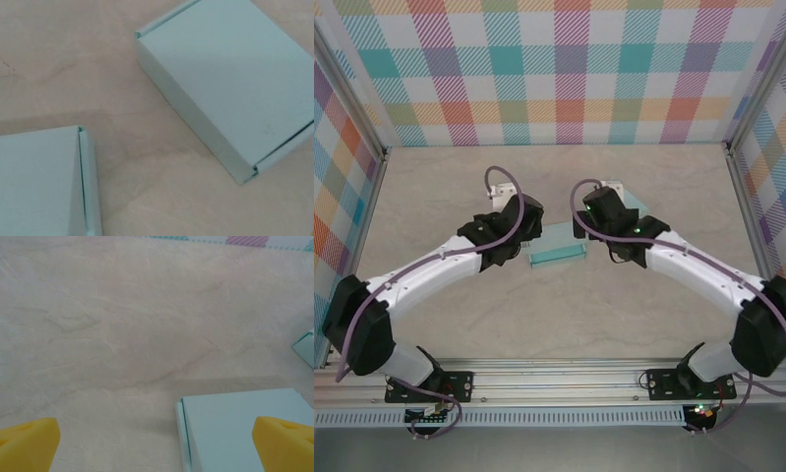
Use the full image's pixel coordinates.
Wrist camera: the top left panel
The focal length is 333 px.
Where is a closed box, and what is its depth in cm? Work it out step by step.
Position in the image: (245, 78)
Edge pixels: (179, 5), (299, 144)
Size in pixels = sqrt((299 - 179)**2 + (144 - 5)**2) = 184 px
Physical size ~ 15.3 cm
Depth = focal length * physical size / size in pixels = 333 * 15.3 / 184 = 27.7 cm
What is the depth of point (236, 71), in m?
0.27
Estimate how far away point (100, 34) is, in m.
0.34
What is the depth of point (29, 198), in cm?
20.6
